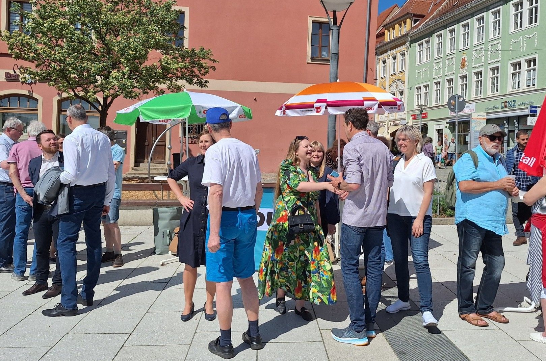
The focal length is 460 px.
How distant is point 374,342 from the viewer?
391 cm

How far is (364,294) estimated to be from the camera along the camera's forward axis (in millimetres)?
4722

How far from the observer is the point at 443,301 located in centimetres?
496

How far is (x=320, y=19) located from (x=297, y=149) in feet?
56.5

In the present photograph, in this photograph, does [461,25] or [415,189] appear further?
[461,25]

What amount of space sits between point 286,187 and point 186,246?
104 centimetres

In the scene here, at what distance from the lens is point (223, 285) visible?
3.48 m

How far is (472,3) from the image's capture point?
31812 mm

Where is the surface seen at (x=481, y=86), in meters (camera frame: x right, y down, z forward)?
(14.45, -6.51, 32.15)

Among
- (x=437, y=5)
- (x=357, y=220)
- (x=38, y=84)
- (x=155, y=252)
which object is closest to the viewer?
(x=357, y=220)

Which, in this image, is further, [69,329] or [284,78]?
[284,78]

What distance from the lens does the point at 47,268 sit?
5.08 metres

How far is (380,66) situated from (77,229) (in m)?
48.3

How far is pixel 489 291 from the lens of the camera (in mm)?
4334

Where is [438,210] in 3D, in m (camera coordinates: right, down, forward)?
(3.54, 0.63, 10.00)

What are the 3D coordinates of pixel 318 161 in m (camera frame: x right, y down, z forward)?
(0.44, -0.18, 4.50)

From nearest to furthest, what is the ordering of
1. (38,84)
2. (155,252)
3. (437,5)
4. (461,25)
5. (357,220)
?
(357,220), (155,252), (38,84), (461,25), (437,5)

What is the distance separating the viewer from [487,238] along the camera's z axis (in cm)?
416

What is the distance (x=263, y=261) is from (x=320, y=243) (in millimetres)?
556

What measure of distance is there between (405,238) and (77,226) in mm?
3131

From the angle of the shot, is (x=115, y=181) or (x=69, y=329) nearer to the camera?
(x=69, y=329)

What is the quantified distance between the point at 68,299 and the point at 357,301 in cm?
272

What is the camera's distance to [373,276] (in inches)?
154
